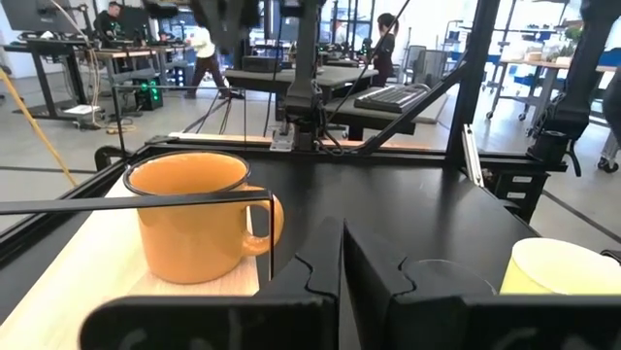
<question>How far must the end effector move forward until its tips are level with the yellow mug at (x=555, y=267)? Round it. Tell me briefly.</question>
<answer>13 centimeters along the approach axis.</answer>
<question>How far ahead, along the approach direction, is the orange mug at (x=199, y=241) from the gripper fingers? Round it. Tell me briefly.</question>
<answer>13 centimeters or so.</answer>
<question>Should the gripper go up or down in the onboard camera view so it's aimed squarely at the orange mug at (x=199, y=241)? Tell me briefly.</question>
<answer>Nudge it down.</answer>
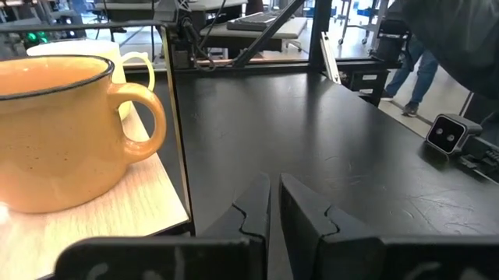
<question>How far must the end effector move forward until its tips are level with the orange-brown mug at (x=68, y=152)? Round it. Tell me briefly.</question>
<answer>7 centimeters along the approach axis.</answer>
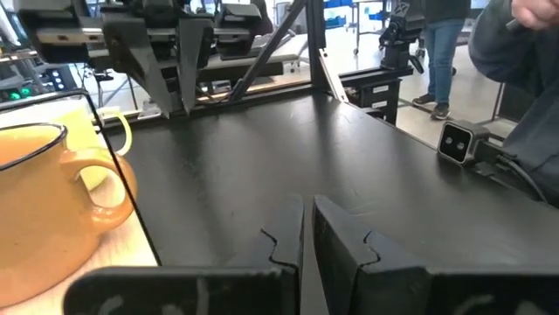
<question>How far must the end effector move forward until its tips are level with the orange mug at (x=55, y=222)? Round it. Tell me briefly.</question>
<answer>7 centimeters along the approach axis.</answer>
